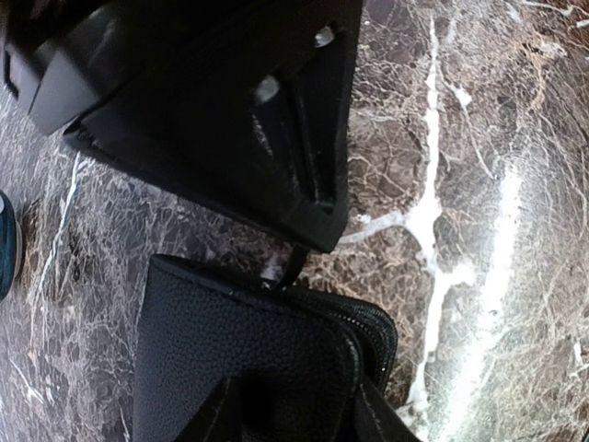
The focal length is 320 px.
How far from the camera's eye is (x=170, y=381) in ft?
0.369

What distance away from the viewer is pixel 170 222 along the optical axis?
15.3 cm

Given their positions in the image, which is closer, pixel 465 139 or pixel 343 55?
pixel 343 55

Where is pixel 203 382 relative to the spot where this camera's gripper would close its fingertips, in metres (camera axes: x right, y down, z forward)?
(-0.033, 0.005, 0.011)

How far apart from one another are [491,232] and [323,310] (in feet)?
0.242

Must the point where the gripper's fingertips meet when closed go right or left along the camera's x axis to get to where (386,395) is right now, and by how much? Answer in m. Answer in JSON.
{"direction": "right", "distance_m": 0.038}

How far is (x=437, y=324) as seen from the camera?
0.109 metres

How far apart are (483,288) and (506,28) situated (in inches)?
4.98

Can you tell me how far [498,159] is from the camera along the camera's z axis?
0.354 feet

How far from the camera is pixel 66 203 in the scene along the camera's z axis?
18.7 centimetres

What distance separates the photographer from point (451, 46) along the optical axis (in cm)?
11.8

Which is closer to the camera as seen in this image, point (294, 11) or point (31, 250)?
point (294, 11)

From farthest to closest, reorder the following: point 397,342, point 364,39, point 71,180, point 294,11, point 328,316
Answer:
point 71,180
point 364,39
point 397,342
point 328,316
point 294,11

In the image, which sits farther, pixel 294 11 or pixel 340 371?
pixel 340 371

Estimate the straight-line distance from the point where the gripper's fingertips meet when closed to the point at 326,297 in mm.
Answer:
35

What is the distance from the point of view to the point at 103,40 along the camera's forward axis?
0.026 m

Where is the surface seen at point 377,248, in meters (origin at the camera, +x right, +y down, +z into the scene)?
(0.036, 0.010, 0.120)

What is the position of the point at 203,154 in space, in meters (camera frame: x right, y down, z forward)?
(-0.012, -0.010, 0.043)

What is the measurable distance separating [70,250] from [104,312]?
0.178 feet

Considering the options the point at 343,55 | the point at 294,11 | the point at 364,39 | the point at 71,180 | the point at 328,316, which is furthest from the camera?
the point at 71,180

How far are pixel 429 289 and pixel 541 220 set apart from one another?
0.185 ft

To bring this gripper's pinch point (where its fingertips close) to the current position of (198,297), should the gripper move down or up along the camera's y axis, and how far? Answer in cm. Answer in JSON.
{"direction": "up", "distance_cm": 2.6}

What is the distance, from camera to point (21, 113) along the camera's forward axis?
24.4 cm

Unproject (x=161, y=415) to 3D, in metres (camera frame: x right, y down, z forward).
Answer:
(-0.055, 0.084, 0.113)

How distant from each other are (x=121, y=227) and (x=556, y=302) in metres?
0.219

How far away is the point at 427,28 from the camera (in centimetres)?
12.3

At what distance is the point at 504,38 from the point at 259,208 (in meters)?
0.148
